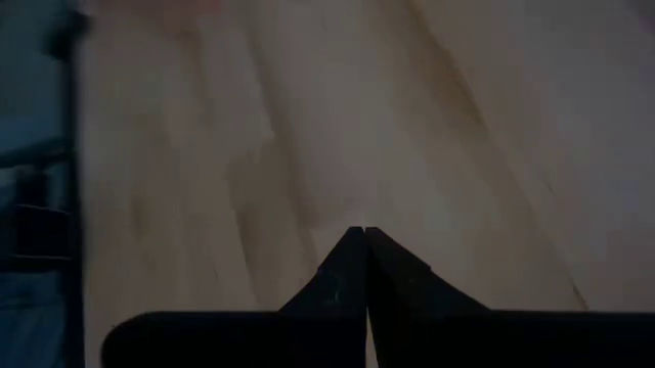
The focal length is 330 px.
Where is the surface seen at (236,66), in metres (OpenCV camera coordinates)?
(-0.082, -0.107, 0.293)

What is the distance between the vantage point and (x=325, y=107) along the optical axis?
253 mm

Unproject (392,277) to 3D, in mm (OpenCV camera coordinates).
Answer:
(13, 19, 70)

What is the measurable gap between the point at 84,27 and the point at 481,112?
0.445 meters

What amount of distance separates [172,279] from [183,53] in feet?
0.702

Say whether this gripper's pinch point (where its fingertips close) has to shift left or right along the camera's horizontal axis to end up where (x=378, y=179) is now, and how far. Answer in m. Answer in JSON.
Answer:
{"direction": "right", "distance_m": 0.022}

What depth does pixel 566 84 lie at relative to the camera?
205 mm

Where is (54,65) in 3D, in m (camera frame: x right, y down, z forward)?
(-0.318, -0.140, 0.379)

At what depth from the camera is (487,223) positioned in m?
0.196

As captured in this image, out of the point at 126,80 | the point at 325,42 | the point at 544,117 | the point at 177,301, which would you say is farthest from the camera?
the point at 126,80

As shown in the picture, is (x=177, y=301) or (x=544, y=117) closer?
(x=544, y=117)

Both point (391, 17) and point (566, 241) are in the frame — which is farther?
point (391, 17)

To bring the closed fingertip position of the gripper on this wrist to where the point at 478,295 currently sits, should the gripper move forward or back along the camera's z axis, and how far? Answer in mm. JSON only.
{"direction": "forward", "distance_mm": 77}

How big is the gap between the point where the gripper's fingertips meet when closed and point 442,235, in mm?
109

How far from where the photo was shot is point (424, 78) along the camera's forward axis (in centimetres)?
23.6

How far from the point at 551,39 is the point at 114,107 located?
0.380m

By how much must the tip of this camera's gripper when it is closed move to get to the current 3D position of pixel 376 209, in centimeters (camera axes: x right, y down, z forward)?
(2.0, -0.4, 10.9)

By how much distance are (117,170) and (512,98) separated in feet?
1.076

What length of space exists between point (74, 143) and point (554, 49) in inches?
16.69

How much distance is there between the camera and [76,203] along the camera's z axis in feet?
0.997

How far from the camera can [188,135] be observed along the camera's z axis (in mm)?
287

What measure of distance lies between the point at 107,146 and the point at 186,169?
0.336ft

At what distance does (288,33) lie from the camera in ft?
0.943

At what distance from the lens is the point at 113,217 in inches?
11.25

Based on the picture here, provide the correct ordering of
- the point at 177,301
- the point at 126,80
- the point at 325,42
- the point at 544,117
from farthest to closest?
1. the point at 126,80
2. the point at 325,42
3. the point at 177,301
4. the point at 544,117

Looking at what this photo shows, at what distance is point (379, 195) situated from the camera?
0.723ft

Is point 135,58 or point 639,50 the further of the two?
point 135,58
